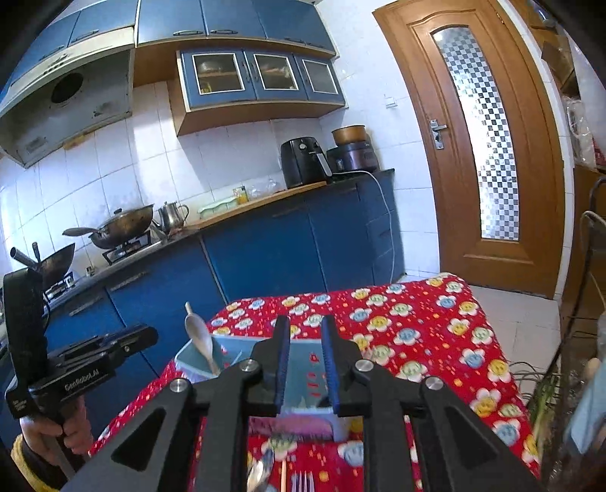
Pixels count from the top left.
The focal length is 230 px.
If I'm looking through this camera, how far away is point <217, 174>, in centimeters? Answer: approximately 120.3 cm
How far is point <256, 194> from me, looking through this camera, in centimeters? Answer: approximately 115.2 cm
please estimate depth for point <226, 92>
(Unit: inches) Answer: approximately 33.9 in
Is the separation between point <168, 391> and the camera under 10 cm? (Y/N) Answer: Y
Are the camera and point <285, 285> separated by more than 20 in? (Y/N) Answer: Y
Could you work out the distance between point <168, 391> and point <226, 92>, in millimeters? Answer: approximately 1227 mm
